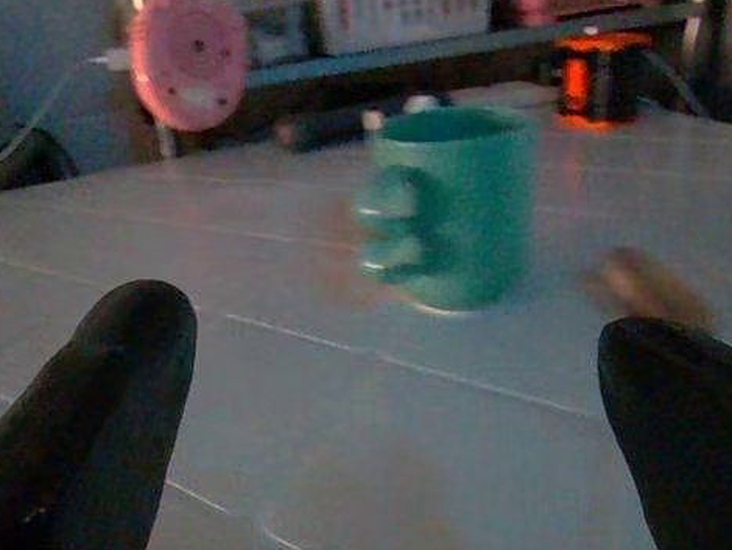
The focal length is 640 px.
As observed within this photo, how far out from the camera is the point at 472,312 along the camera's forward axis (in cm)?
31.8

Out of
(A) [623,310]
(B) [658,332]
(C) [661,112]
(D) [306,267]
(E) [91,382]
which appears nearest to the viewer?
(E) [91,382]

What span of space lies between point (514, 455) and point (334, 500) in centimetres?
6.6

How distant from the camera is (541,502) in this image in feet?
0.667

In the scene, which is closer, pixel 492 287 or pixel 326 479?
pixel 326 479

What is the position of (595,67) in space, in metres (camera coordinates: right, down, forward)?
(0.216, -0.195, 0.597)

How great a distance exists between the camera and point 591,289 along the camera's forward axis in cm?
32.8

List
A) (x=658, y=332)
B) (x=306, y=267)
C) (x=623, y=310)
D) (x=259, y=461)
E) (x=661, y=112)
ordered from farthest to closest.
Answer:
(x=661, y=112), (x=306, y=267), (x=623, y=310), (x=259, y=461), (x=658, y=332)

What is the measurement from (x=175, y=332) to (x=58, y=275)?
40.2 cm

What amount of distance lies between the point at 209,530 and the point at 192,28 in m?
0.561

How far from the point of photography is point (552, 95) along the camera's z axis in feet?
2.372

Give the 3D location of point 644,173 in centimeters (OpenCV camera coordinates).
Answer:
(21.3, -7.7, 48.5)

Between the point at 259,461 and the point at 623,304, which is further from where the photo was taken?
the point at 623,304

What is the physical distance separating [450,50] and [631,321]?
0.709 m

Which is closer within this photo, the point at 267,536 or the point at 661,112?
the point at 267,536

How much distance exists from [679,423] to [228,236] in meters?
0.411

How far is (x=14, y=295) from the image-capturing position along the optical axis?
1.383 feet

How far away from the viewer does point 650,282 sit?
11.59 inches

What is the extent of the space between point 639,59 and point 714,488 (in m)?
0.607

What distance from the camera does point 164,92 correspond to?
0.638 meters

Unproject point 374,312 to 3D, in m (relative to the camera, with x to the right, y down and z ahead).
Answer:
(0.005, 0.020, 0.330)

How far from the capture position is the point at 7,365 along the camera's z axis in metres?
0.331

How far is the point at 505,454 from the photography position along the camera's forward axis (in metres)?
0.225
